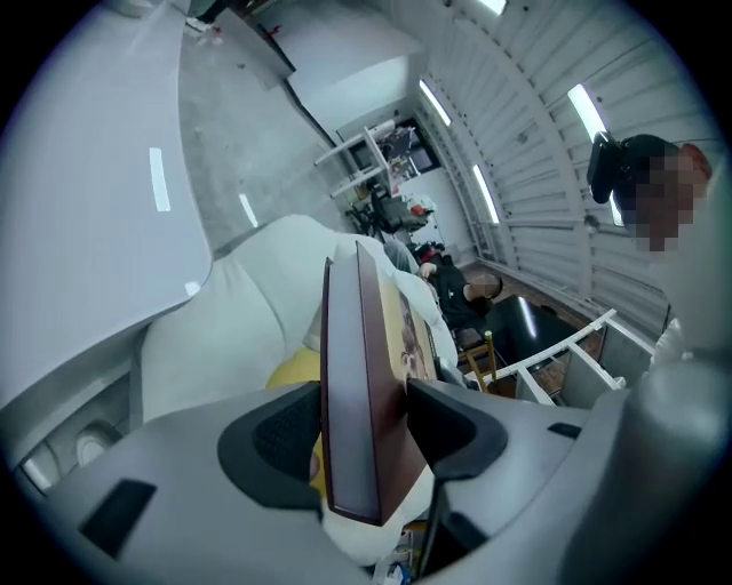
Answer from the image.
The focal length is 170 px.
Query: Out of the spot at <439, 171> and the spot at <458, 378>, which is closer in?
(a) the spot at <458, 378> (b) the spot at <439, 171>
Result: a
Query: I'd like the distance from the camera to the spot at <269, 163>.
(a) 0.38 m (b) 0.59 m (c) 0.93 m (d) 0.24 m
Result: c
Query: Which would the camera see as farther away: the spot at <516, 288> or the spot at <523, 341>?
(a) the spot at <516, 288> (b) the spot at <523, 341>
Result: a
